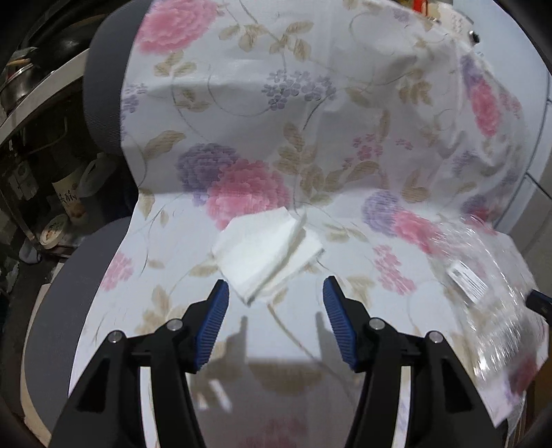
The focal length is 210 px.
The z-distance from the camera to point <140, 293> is 17.3 centimeters.
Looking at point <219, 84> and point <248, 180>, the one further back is point <248, 180>.
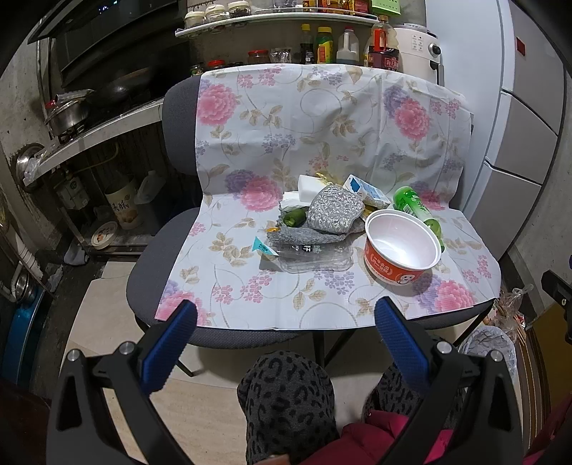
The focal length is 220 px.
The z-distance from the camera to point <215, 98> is 42.5 centimeters.
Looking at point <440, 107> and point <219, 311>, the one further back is point <440, 107>.
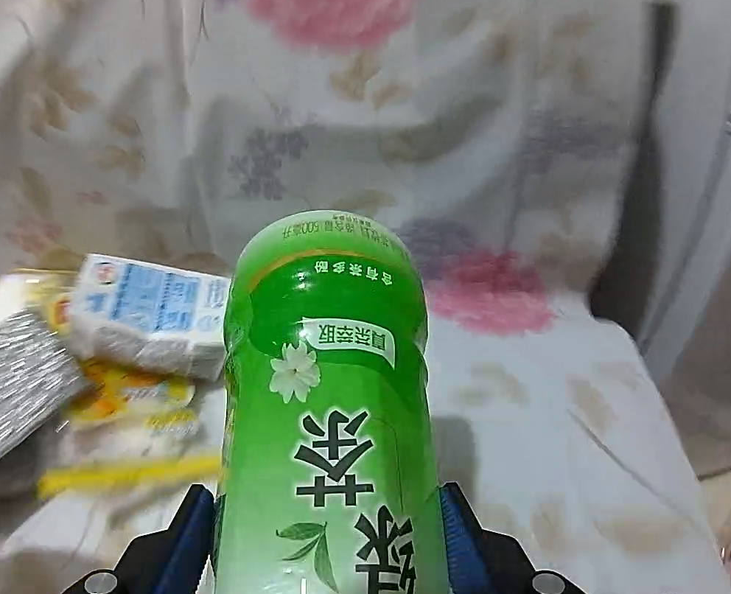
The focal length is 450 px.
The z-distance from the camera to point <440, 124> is 27.4 centimeters.
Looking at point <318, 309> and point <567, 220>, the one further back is point <567, 220>.
